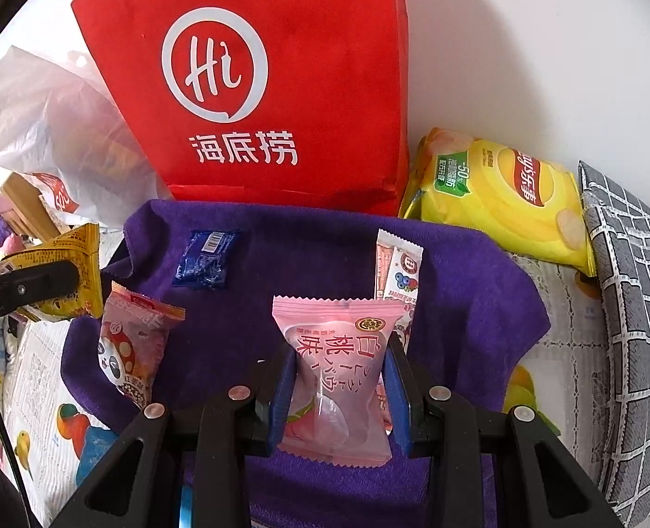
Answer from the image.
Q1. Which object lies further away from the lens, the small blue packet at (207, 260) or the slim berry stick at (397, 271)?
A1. The small blue packet

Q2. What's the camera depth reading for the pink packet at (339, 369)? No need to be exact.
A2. 9 cm

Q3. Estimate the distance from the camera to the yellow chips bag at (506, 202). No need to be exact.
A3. 19 cm

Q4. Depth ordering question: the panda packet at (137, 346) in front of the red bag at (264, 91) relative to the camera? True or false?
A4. False

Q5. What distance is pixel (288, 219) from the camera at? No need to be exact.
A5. 22 cm

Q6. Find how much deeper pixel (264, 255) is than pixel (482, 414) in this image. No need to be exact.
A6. 17 cm

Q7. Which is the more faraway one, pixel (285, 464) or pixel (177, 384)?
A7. Pixel (177, 384)

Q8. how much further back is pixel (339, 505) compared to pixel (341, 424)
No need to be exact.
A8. 4 cm

